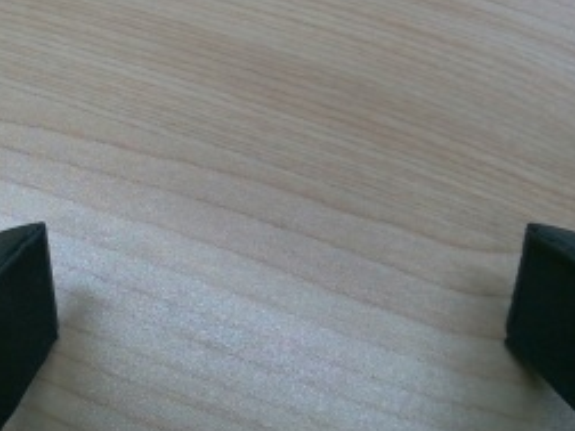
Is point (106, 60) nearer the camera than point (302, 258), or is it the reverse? point (302, 258)
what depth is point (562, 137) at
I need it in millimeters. roughly 126 millimeters
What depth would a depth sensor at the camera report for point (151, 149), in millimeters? roughly 115 millimeters
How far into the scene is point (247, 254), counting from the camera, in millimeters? roughly 106 millimeters
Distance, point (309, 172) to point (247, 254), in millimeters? roughly 25 millimeters
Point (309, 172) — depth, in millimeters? roughly 116 millimeters
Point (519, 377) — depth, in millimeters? roughly 100 millimeters
